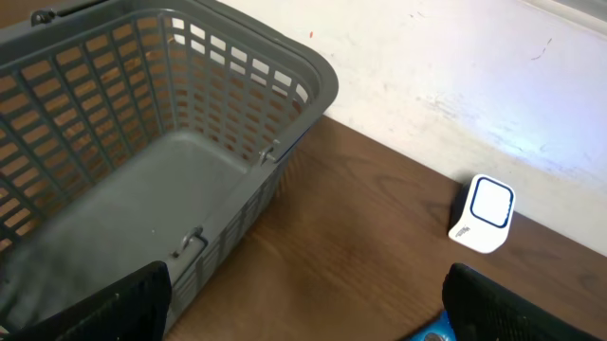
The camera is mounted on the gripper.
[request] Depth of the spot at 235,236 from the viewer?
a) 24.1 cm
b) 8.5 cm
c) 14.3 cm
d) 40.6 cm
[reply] d
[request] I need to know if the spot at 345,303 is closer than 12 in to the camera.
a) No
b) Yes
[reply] a
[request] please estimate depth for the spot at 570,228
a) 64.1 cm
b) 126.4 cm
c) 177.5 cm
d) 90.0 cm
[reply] a
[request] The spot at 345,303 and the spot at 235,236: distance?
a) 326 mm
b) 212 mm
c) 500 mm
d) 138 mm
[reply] b
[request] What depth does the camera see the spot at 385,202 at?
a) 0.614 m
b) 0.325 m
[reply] a
